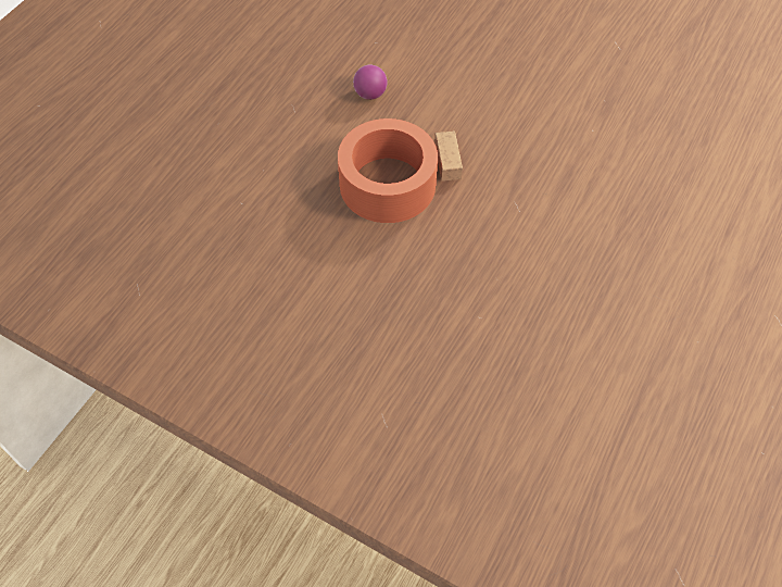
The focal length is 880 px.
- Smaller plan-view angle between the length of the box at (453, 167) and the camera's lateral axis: 83°
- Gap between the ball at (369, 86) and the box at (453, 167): 3.5 inches
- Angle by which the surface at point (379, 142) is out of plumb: 0°
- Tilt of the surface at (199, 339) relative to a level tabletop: 0°
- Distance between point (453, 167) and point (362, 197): 4.4 inches
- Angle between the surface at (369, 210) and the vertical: 0°
